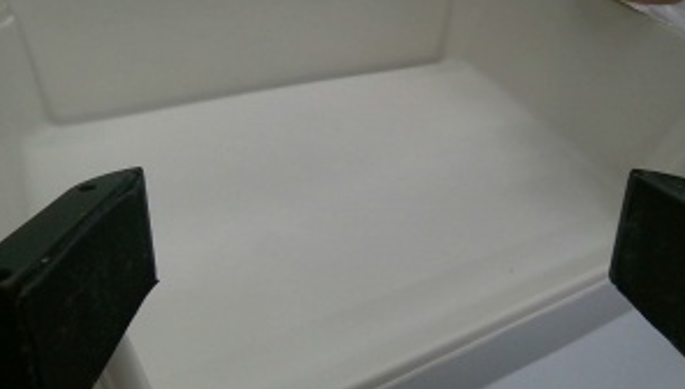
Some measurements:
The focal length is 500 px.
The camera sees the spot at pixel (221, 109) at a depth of 28 cm.
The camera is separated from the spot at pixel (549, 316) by 20 cm.
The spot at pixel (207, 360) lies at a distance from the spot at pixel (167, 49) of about 17 cm.
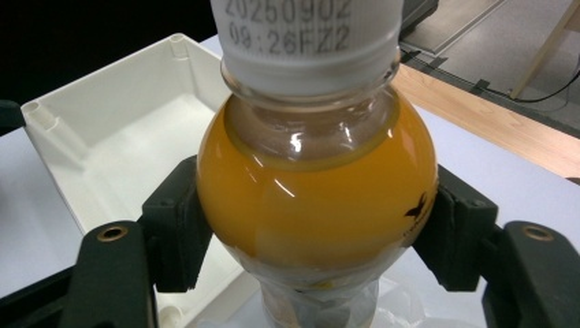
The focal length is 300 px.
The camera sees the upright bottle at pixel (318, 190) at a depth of 6 cm.
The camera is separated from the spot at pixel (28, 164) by 36 cm.
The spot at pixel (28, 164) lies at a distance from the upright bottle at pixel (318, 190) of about 44 cm.
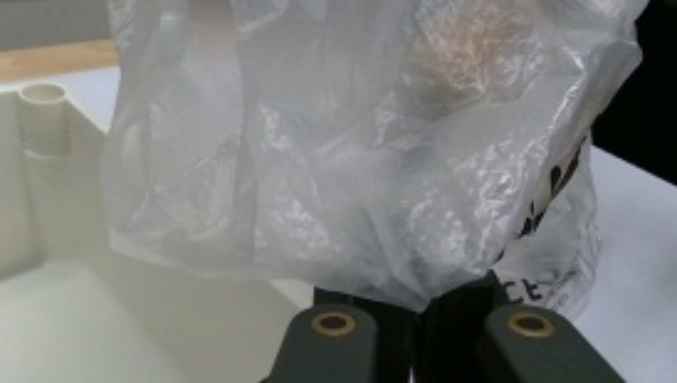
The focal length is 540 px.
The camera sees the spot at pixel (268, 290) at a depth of 16 cm.
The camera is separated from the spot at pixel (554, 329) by 7 cm.
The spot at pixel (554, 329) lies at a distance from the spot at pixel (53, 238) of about 24 cm.
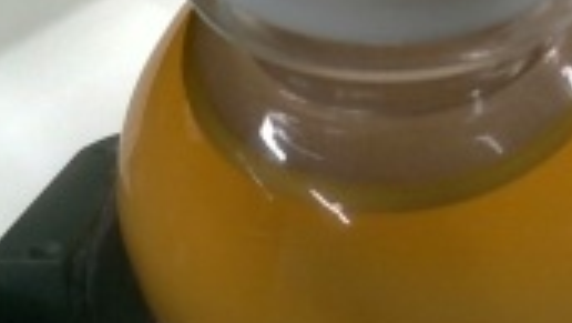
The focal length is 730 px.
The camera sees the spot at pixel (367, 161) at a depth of 6 cm.
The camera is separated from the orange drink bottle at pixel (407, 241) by 6 cm.
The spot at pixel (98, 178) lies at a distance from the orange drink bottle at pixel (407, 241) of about 4 cm.
